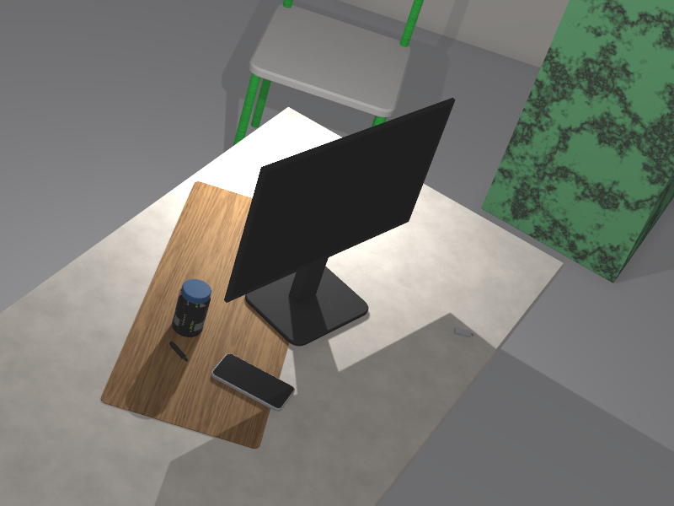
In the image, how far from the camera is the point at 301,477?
226.8cm

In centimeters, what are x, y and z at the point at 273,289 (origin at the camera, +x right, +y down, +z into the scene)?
(-12.8, 7.4, 260.4)

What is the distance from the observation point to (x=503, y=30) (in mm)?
5009

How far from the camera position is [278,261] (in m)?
2.405

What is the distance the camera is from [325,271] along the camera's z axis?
2690 millimetres

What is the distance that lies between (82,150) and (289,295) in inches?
61.12

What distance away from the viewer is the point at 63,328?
2.390 m

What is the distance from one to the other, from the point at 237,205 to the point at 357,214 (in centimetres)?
38.1

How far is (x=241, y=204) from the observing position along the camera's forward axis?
280.1 centimetres

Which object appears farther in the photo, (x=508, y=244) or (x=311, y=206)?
(x=508, y=244)

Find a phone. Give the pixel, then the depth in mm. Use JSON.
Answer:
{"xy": [253, 382], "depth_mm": 2398}

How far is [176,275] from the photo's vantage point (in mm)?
2577

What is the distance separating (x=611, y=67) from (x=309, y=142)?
1174 millimetres

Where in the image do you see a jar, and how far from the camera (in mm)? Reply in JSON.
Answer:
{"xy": [191, 308], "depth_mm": 2398}

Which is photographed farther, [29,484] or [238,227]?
[238,227]

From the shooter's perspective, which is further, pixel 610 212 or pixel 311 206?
pixel 610 212

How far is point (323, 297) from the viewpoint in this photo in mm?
2626

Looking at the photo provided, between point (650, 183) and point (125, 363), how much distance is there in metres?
2.074

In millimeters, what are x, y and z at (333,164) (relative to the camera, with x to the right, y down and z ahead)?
(-7, -158, 2326)
